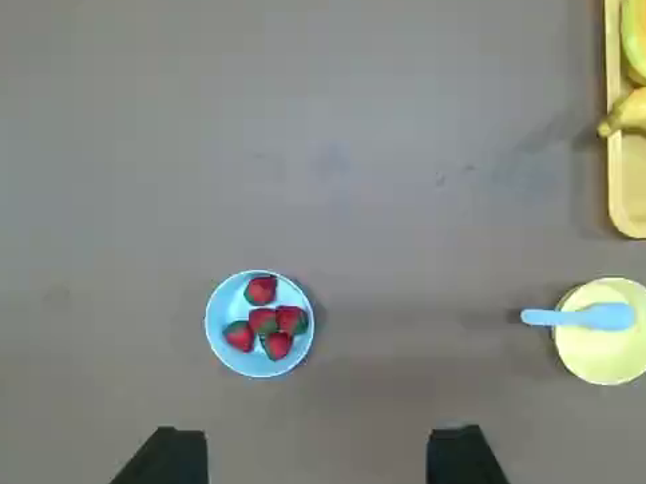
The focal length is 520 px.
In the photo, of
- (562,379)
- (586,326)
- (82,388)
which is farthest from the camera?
(82,388)

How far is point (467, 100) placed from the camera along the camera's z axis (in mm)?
578

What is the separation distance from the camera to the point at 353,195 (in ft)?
1.947

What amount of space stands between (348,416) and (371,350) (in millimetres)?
86

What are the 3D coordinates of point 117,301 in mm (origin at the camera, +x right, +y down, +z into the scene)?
(-243, 71, 623)

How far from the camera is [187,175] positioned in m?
0.607

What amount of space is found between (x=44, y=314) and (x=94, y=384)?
0.102 meters

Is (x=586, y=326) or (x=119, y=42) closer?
(x=586, y=326)

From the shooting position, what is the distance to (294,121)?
0.594 metres

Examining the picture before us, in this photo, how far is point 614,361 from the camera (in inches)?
21.74

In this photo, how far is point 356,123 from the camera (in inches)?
23.18

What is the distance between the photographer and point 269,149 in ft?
1.961

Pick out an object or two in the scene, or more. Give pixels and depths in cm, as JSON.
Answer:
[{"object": "yellow bowl", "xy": [609, 330], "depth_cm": 55.7}, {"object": "blue bowl", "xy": [261, 322], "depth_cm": 57.0}]

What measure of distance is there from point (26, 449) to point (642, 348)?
0.744 m

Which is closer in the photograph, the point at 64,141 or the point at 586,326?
the point at 586,326

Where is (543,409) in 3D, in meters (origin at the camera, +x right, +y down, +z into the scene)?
(0.264, 0.201, 0.591)

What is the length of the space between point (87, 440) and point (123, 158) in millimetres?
348

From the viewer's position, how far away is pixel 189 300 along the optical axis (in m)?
0.615
